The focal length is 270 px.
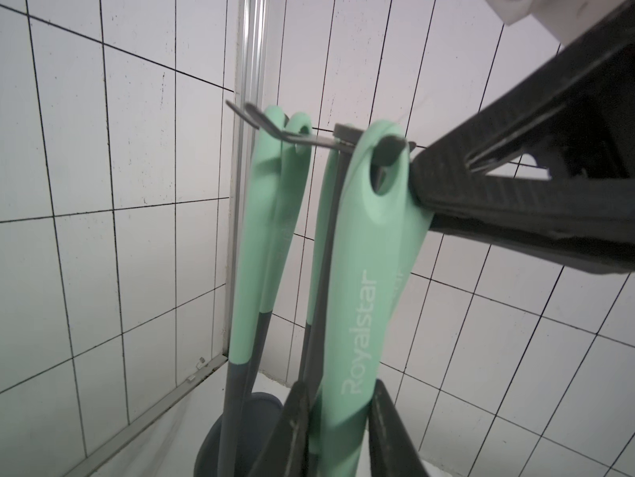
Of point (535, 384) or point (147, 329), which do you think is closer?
point (535, 384)

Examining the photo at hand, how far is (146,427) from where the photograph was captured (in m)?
0.393

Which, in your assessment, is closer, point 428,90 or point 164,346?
point 428,90

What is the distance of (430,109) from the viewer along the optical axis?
0.339m

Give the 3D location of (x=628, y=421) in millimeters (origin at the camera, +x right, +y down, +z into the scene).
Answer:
(389, 214, 305)

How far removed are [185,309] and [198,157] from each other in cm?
25.0

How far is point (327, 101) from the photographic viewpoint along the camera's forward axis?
1.301 ft

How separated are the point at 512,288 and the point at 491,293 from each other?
0.087 feet

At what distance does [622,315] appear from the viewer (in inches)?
11.34

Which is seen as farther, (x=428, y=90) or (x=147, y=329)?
(x=147, y=329)

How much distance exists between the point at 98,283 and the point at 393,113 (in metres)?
0.430

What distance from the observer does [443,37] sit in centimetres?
31.7

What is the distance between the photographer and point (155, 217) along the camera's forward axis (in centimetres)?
39.2

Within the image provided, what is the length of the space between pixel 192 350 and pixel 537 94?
0.599m

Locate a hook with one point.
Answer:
[390,145]

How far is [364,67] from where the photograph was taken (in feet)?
1.195

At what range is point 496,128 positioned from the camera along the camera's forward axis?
0.072 metres

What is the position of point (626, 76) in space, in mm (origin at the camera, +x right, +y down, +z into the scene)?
(85, -42, 68)
